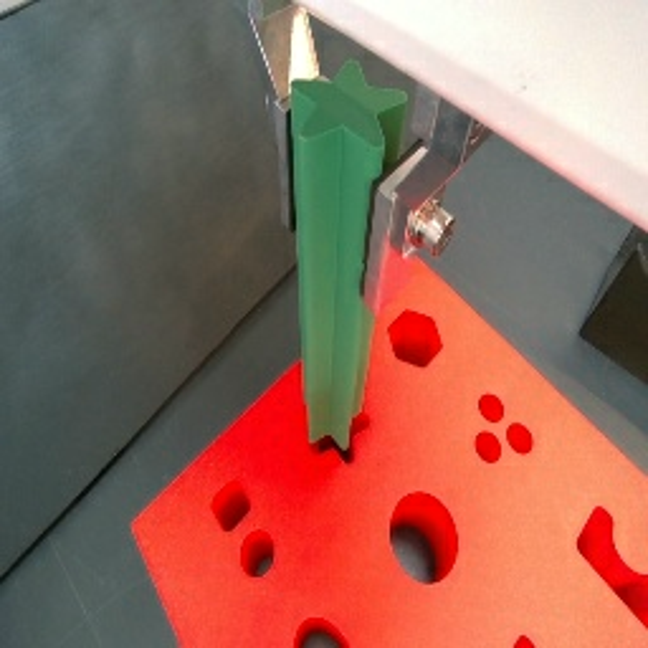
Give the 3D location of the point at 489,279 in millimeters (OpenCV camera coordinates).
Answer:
(154, -31, 350)

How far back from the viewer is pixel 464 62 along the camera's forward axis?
0.078m

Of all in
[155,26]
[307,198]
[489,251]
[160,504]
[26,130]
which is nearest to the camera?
[307,198]

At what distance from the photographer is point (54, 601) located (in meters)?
0.245

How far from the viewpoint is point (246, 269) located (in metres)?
0.330

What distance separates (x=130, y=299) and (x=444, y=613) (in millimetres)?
247

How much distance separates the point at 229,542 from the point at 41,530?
0.142m

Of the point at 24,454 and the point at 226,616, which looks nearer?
the point at 226,616

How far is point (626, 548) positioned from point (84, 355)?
33.3 centimetres

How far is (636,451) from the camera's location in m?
0.278

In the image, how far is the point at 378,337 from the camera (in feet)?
0.867

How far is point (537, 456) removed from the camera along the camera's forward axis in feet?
0.744

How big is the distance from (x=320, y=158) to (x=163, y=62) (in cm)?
22.9

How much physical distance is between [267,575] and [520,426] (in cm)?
16.0

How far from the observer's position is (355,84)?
0.441 feet

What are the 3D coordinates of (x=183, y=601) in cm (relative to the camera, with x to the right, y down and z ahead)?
(-6.7, 10.4, 19.8)

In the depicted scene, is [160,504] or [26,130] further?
[26,130]

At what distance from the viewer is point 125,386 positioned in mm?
282

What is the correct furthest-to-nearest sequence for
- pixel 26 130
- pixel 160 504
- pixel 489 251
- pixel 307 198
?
pixel 489 251
pixel 26 130
pixel 160 504
pixel 307 198

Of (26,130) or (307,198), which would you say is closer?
(307,198)

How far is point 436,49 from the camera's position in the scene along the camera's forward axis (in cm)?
8.0

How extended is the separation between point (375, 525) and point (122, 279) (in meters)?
0.210

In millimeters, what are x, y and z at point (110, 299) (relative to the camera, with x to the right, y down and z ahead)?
(-144, -14, 275)
